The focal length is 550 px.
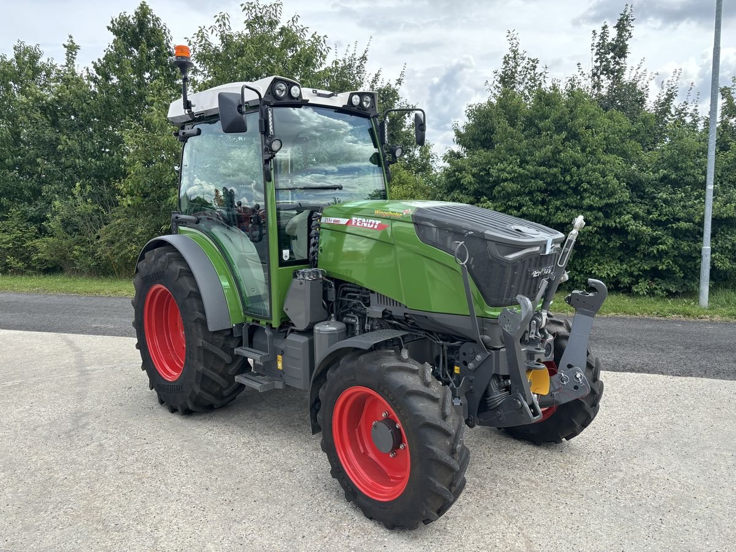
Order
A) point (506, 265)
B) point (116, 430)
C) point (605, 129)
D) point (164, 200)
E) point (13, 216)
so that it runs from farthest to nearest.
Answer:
1. point (13, 216)
2. point (164, 200)
3. point (605, 129)
4. point (116, 430)
5. point (506, 265)

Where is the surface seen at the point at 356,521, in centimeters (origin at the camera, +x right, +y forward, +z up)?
(-7, 302, -136)

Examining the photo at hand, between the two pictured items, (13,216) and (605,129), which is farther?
(13,216)

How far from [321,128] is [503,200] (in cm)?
779

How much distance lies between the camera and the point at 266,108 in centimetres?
361

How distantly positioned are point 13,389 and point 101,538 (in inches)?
123

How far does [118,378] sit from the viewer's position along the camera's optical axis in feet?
18.2

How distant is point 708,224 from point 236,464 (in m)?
8.81

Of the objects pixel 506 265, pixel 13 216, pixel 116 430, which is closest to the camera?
pixel 506 265

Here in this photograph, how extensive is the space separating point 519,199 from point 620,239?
2.10 metres

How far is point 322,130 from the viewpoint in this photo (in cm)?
405

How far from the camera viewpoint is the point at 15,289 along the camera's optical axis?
42.2 ft

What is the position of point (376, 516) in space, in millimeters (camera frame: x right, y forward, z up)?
(45, 2982, -1313)

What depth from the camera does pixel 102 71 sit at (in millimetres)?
17016

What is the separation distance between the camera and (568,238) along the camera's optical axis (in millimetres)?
3291

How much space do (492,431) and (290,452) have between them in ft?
5.08

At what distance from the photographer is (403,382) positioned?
2.86 m

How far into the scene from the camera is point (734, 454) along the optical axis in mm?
3785

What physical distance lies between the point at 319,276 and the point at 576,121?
877 centimetres

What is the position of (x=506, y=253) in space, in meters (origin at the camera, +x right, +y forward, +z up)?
(0.78, 3.08, 0.13)

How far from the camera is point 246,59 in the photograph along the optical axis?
39.6ft

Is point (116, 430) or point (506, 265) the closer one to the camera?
point (506, 265)

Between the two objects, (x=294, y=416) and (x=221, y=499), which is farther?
(x=294, y=416)
